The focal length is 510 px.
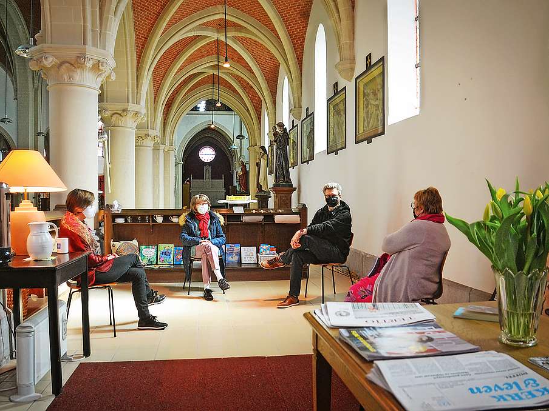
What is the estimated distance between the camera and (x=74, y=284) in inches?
188

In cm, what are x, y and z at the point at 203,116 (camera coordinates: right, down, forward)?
(-449, -559, 3216)

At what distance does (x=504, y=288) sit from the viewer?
166 centimetres

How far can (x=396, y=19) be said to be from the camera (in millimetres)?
6934

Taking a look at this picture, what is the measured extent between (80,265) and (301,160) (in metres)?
10.2

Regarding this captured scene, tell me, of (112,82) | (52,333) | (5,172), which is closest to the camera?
(52,333)

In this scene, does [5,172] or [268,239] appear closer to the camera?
[5,172]

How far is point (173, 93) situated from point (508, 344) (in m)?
21.5

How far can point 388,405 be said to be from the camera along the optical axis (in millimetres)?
1219

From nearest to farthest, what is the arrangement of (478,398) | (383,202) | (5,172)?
1. (478,398)
2. (5,172)
3. (383,202)

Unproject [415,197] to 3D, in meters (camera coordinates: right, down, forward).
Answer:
(1.08, -0.06, 3.93)

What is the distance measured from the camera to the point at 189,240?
6.59 m

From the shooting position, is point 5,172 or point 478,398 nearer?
point 478,398

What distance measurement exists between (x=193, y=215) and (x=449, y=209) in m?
3.29

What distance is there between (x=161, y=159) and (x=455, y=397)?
21.4 m

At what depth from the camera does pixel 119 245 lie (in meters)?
7.46

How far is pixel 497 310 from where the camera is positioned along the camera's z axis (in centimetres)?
193

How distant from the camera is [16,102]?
578 inches

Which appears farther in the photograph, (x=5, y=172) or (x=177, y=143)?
(x=177, y=143)

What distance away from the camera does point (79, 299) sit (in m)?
6.43

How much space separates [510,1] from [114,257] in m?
4.06

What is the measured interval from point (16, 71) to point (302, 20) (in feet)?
24.9

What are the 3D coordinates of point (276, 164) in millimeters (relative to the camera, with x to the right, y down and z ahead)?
(54, -1057, 13204)
